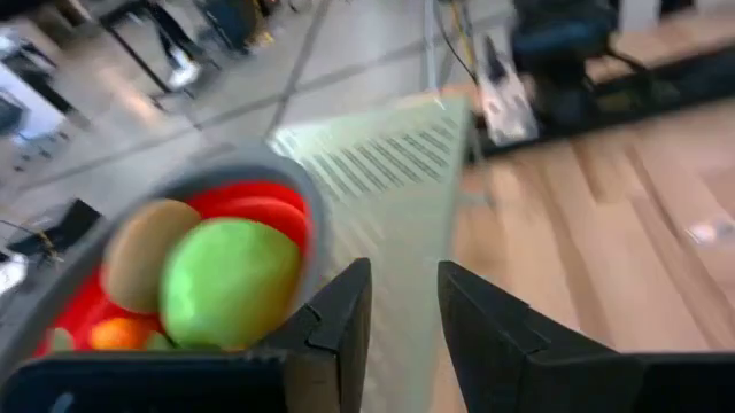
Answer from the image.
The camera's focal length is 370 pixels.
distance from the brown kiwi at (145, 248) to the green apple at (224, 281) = 7 cm
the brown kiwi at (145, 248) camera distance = 21 cm
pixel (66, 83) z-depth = 470 cm
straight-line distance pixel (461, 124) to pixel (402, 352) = 18 cm
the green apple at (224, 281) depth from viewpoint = 18 cm
